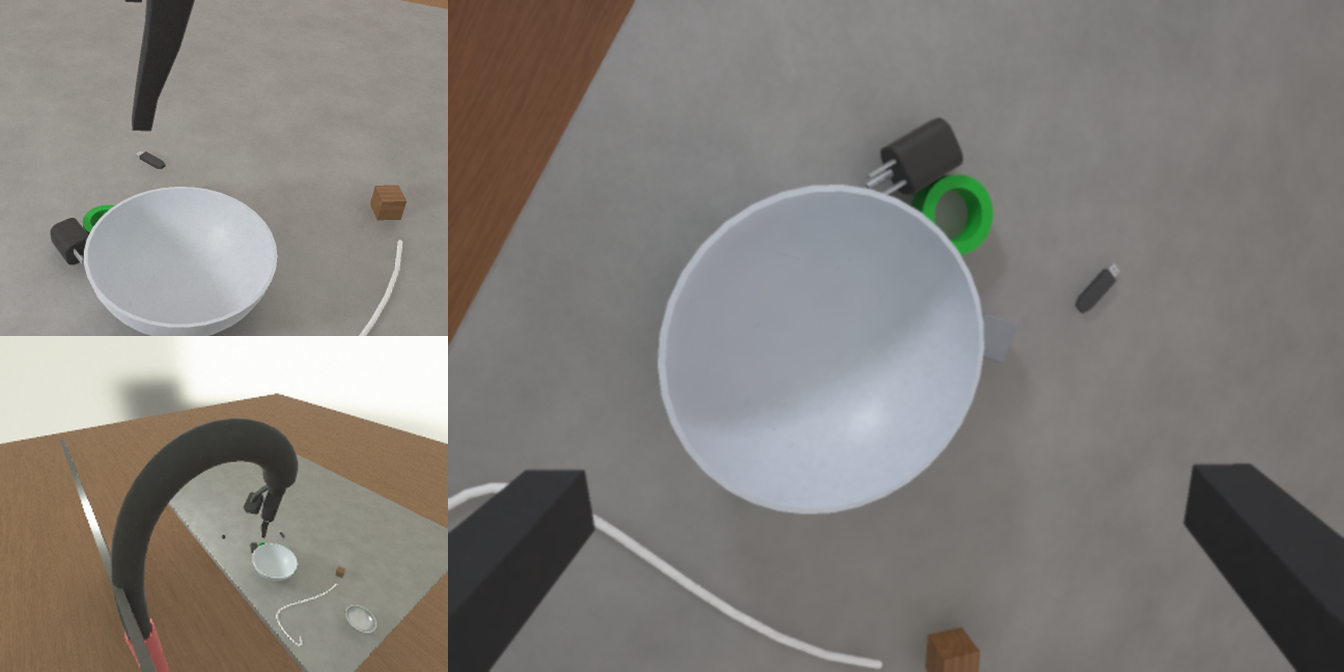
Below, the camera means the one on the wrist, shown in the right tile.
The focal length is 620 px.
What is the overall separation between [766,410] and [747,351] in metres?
0.036

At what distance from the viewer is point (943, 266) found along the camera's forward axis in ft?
1.112

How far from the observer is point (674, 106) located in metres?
0.319

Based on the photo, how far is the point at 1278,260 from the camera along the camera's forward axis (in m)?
0.503

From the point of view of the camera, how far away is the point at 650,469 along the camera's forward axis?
34.9 cm

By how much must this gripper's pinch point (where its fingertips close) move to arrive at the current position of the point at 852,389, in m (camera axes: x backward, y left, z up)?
(-0.289, 0.026, -0.009)

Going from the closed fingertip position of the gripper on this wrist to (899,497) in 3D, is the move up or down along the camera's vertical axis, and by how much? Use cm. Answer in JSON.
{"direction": "down", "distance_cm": 8.4}

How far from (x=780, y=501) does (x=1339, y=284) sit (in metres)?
0.509

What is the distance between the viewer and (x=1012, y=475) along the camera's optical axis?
1.457ft

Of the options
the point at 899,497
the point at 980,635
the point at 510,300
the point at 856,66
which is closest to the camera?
the point at 510,300

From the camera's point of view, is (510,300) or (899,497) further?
(899,497)

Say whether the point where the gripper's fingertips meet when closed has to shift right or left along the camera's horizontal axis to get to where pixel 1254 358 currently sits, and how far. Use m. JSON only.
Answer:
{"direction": "right", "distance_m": 0.298}

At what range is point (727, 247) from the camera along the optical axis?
0.308m

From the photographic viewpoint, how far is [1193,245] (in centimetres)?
46.7

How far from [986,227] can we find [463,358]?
0.941 ft

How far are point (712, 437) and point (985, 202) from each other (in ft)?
0.676

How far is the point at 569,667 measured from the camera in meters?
0.353

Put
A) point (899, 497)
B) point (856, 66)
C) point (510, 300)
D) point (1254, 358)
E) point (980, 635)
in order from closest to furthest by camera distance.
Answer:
point (510, 300), point (856, 66), point (899, 497), point (980, 635), point (1254, 358)

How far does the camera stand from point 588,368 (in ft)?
1.073

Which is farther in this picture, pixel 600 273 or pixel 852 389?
pixel 852 389

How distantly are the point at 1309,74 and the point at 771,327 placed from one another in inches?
17.81

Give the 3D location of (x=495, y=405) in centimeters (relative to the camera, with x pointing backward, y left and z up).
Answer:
(-31.4, 20.2, -3.5)

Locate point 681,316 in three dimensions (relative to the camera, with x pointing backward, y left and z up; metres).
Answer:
(-0.300, 0.104, 0.009)

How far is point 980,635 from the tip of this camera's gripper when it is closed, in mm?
426

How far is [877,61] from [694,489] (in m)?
0.267

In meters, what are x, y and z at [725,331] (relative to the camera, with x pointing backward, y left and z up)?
(-0.341, 0.093, 0.003)

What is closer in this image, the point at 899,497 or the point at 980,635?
the point at 899,497
